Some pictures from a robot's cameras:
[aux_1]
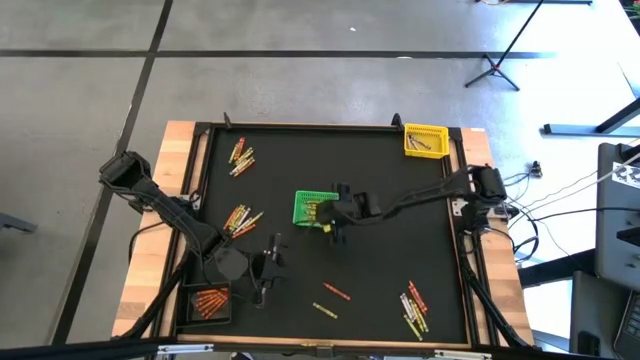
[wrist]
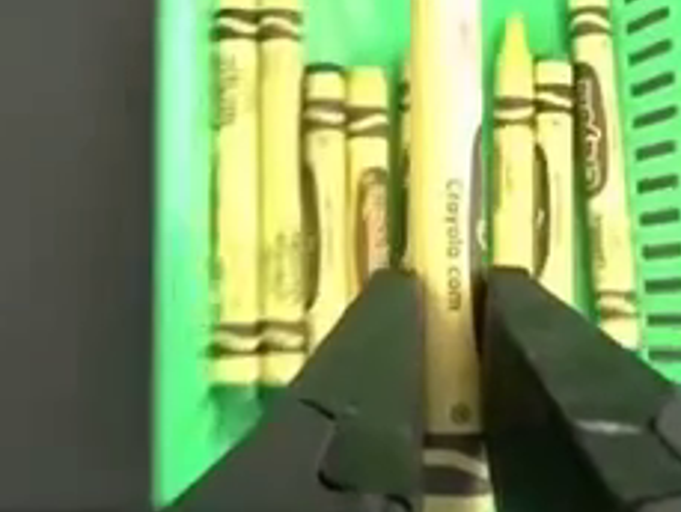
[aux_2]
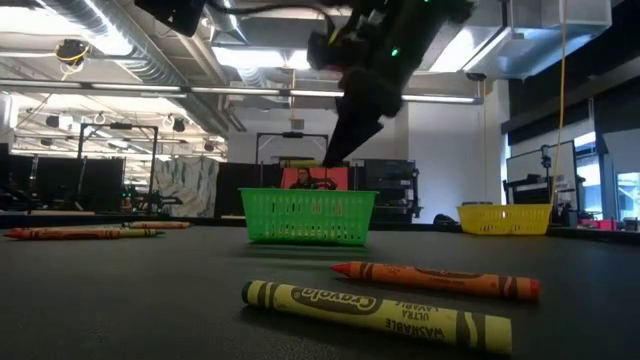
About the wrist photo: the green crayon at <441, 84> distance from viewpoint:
0.109 metres.
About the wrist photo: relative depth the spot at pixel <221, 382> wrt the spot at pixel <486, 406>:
0.071 metres.
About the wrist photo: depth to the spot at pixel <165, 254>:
0.131 metres.
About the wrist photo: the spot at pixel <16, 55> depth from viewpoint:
0.186 metres.
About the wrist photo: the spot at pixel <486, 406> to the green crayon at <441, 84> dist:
0.036 metres.
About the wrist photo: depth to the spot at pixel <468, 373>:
0.106 metres.
